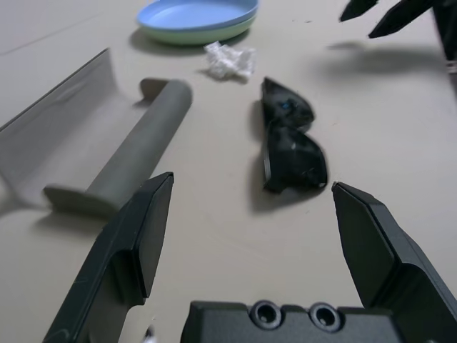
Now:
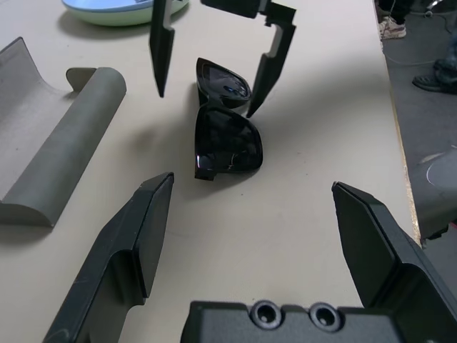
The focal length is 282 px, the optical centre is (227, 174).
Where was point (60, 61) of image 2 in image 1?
[130, 73]
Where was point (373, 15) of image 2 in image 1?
[438, 46]
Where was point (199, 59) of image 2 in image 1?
[266, 78]
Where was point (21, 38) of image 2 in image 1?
[107, 49]
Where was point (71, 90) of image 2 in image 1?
[142, 98]
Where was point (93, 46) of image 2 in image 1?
[161, 61]
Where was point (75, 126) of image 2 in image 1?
[149, 130]
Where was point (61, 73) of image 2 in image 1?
[131, 83]
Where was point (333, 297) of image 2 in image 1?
hidden
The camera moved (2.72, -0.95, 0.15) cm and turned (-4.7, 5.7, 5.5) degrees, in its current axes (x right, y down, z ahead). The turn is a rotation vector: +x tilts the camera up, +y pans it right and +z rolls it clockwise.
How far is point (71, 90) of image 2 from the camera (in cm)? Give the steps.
Same point in image 1: (142, 98)
Lens distortion: small
Corrected for the turn = (142, 98) rotated by (4.7, -5.7, -5.5) degrees = (99, 80)
Parallax in x = 99 − 71 = 28 px
Pixels from centre = 99 − 227 = -128 px
Depth = (focal length × move right − pixels from centre × move ahead) ÷ parallax = (282 × 2.72 − (-128) × 0.15) ÷ 28 = (767.04 − (-19.2)) ÷ 28 = 786.24 ÷ 28 = 28.1 cm
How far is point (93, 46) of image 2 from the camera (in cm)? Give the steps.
Same point in image 1: (161, 61)
Lens distortion: small
Corrected for the turn = (161, 61) rotated by (4.7, -5.7, -5.5) degrees = (115, 38)
Parallax in x = 115 − 93 = 22 px
Pixels from centre = 115 − 227 = -112 px
Depth = (focal length × move right − pixels from centre × move ahead) ÷ parallax = (282 × 2.72 − (-112) × 0.15) ÷ 22 = (767.04 − (-16.8)) ÷ 22 = 783.84 ÷ 22 = 35.6 cm
